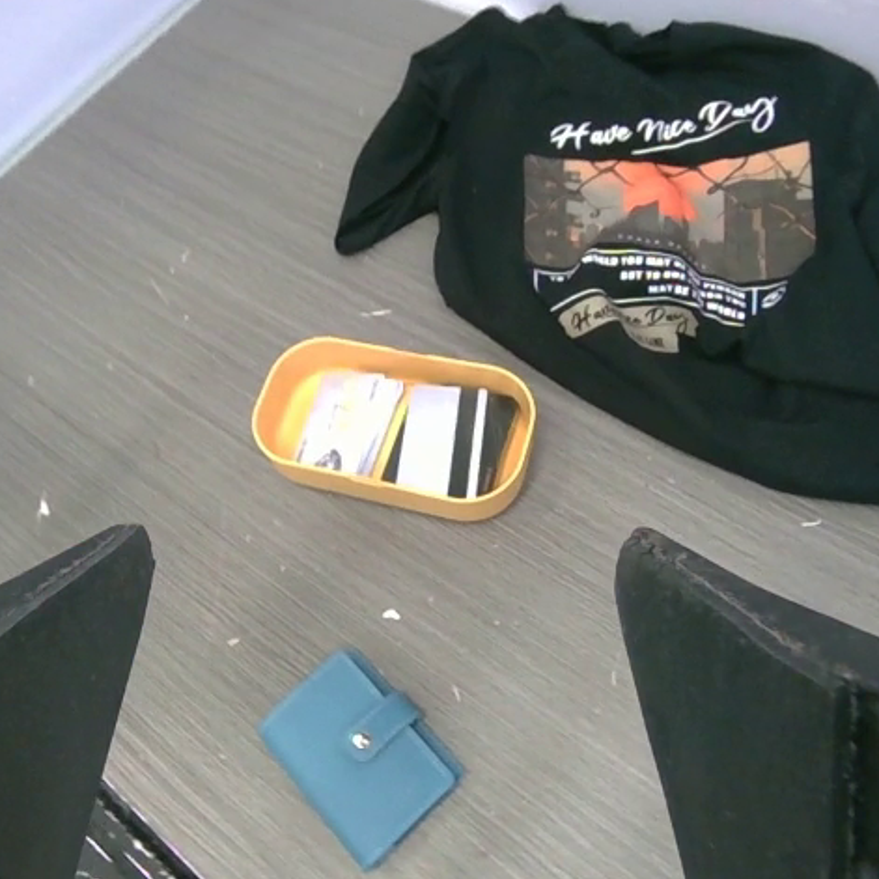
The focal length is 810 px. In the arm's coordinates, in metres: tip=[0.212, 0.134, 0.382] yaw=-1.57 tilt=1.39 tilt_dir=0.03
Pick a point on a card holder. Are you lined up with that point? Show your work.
Card holder: at (372, 769)
Spot straight below the gripper: (489, 783)
Error right in the picture ≈ -0.065 m
Error up in the picture ≈ 0.007 m
Picture right, in the arm's axes = (cos(yaw), sin(yaw)) = (cos(-1.57), sin(-1.57)) = (0.001, -1.000)
Picture up, in the arm's axes = (-sin(yaw), cos(yaw)) = (1.000, 0.001)
Move = error right × picture right + error up × picture up = -0.065 × (0.001, -1.000) + 0.007 × (1.000, 0.001) = (0.007, 0.065) m
Target = tip + move = (0.212, 0.134) + (0.007, 0.065) = (0.219, 0.199) m
Length of the move = √(0.007² + 0.065²) = 0.065 m
Lined up (within 0.02 m)? 0.065 ≥ 0.02, so no
